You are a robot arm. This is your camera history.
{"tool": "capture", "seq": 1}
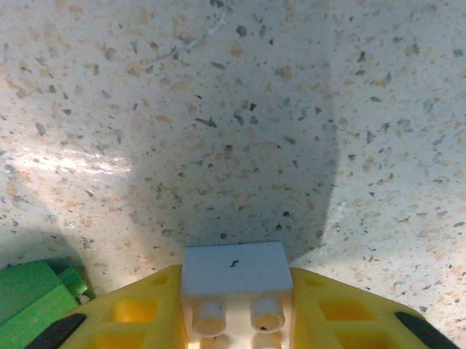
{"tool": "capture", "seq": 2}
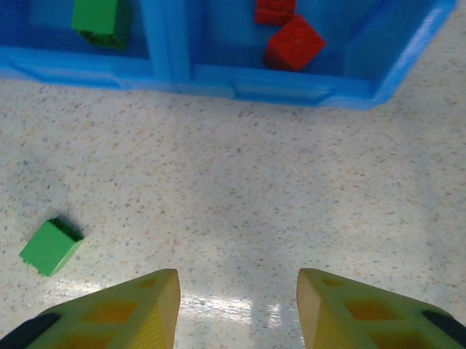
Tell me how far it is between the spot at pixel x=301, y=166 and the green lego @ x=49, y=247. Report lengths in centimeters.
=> 22.6cm
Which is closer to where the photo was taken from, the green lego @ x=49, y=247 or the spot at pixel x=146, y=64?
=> The spot at pixel x=146, y=64
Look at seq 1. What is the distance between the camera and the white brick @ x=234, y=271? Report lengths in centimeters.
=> 8.3cm
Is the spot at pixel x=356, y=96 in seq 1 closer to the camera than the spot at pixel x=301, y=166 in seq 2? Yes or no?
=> Yes
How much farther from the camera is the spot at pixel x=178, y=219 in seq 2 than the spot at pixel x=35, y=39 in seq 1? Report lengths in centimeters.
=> 19.2cm
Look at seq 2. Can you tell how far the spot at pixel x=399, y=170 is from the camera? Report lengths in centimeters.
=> 25.8cm
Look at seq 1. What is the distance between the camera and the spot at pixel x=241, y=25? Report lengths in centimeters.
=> 6.3cm
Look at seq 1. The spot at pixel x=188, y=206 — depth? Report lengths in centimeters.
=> 8.5cm
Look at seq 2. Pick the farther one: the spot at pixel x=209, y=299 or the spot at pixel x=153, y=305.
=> The spot at pixel x=209, y=299
